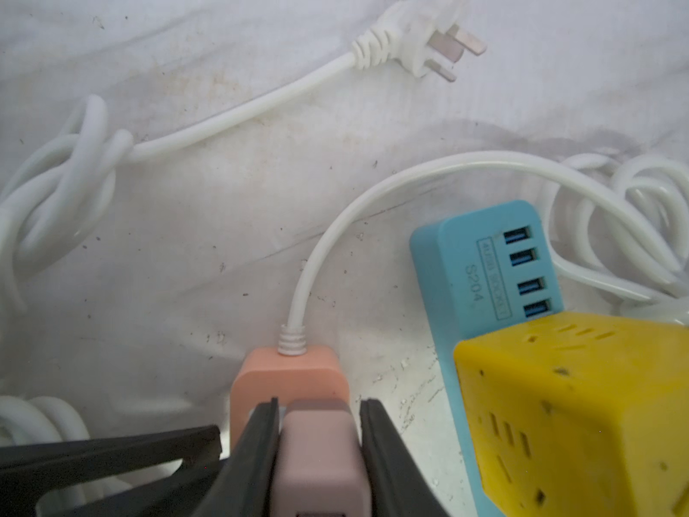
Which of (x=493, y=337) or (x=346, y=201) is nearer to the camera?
(x=493, y=337)

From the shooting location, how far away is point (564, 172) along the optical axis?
0.479 ft

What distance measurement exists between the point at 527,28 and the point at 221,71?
17.9 centimetres

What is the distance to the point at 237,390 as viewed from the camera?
116 mm

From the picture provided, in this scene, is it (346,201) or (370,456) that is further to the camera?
(346,201)

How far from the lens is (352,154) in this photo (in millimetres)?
158

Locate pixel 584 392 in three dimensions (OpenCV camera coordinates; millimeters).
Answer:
(59, 31, 79)

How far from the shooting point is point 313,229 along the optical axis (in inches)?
6.00

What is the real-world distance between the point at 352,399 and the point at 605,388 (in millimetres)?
103

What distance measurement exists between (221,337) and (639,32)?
0.297m

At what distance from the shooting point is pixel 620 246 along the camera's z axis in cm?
16.3

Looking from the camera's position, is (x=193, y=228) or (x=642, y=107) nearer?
(x=193, y=228)

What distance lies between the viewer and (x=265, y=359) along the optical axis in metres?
0.129

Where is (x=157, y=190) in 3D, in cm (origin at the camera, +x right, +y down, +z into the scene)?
(-9.6, -3.3, 14.0)

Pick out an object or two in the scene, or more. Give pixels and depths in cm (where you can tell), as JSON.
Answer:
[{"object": "plug", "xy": [320, 461], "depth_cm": 7.3}, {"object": "white cord", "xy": [490, 158]}, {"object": "matt yellow plastic cube socket", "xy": [602, 402], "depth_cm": 7.5}, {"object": "tabletop", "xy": [177, 251], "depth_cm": 14.0}]

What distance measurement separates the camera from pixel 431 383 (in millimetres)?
160

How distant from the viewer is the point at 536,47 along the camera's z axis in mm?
180

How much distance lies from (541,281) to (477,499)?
107 mm
